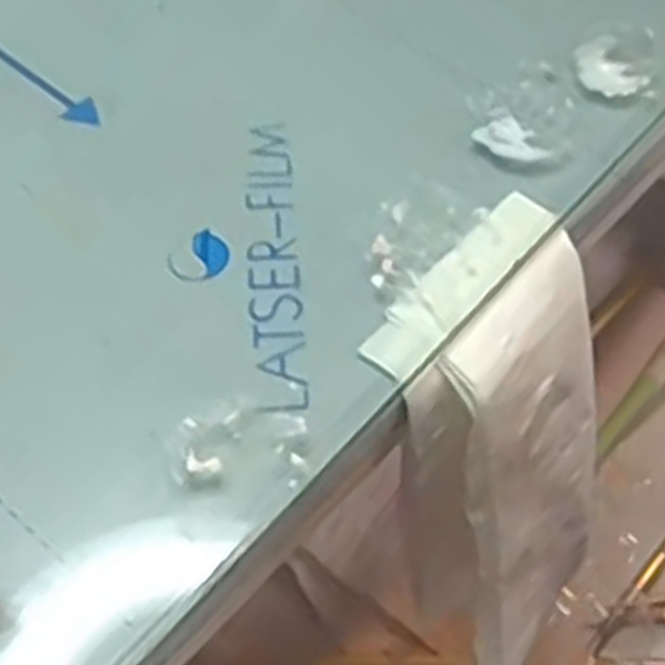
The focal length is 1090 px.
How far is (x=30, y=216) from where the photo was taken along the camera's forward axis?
0.760 feet

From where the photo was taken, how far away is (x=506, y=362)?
8.78 inches

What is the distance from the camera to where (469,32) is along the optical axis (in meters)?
0.275

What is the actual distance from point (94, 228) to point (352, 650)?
18.6 cm

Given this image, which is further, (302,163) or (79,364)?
(302,163)

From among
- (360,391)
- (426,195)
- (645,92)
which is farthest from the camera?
(645,92)

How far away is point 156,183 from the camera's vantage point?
24.0 cm

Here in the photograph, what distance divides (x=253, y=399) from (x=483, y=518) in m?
0.065

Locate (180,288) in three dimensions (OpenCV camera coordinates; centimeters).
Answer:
(-3.1, -0.9, 22.3)

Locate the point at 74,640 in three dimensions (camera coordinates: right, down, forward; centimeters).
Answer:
(-4.2, 5.0, 18.0)

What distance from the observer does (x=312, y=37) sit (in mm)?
272

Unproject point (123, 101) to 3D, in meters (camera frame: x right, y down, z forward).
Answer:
(-0.049, -0.054, 0.254)

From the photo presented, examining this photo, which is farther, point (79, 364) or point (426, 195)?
point (426, 195)

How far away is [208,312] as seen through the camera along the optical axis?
0.721 ft

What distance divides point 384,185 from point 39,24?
0.098 meters

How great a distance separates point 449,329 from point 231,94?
85 mm

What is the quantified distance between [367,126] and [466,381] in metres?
0.071

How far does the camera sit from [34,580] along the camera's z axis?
0.185 metres

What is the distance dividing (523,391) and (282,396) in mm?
55

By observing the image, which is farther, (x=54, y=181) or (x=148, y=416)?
(x=54, y=181)

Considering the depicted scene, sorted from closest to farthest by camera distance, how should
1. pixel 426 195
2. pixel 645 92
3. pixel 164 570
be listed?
1. pixel 164 570
2. pixel 426 195
3. pixel 645 92

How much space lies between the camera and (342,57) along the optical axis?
0.881ft

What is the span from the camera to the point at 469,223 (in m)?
0.233
